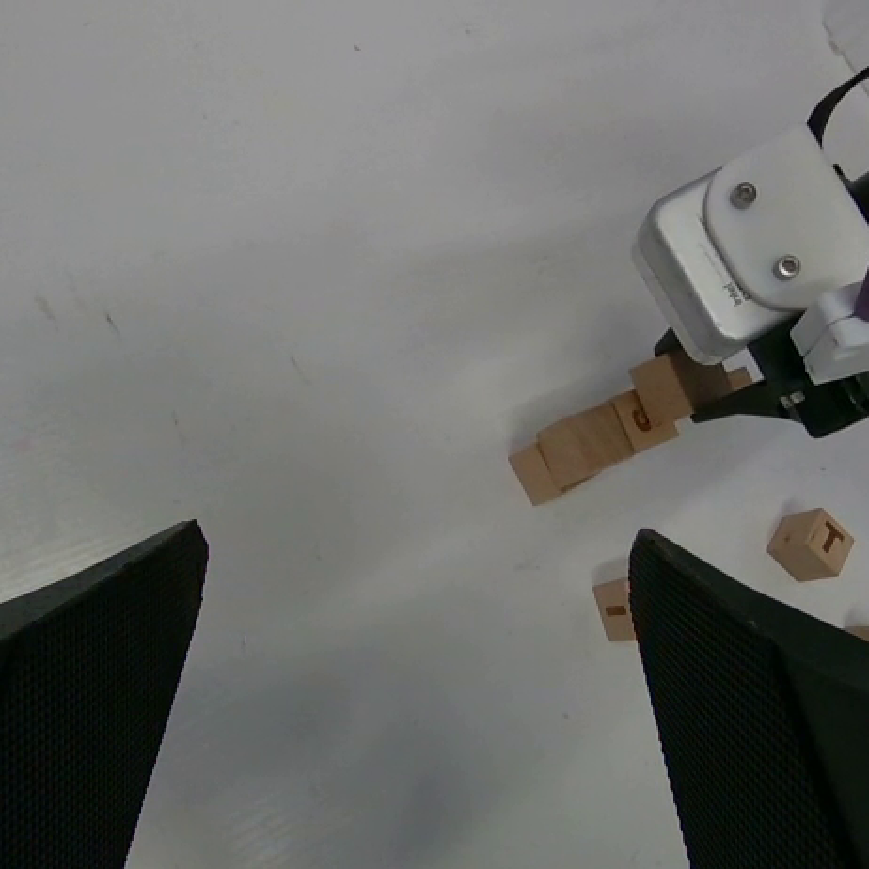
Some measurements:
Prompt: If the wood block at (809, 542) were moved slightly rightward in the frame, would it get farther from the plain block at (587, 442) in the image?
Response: Yes

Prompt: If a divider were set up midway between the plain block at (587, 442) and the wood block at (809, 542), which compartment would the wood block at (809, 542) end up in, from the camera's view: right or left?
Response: Right

